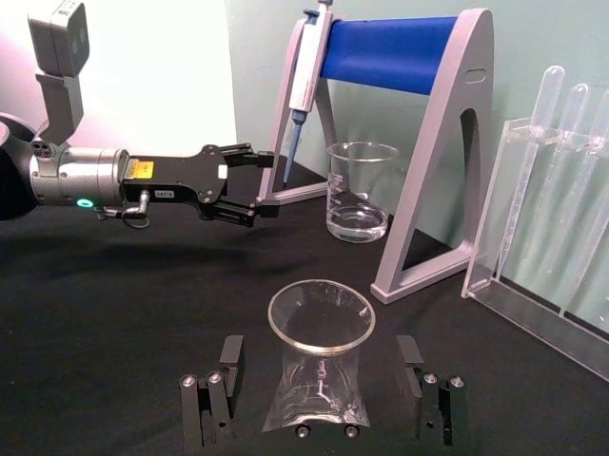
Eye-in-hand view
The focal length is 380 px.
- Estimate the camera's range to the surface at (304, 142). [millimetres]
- About 748 mm.
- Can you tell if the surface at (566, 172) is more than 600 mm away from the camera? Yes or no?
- No
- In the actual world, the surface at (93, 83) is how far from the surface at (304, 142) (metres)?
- Just about 0.516 m.
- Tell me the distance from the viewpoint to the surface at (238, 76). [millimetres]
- 949 mm or so.
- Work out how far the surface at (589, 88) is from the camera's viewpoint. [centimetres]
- The surface at (589, 88) sits about 27.5 cm away.
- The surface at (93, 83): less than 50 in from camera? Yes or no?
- Yes
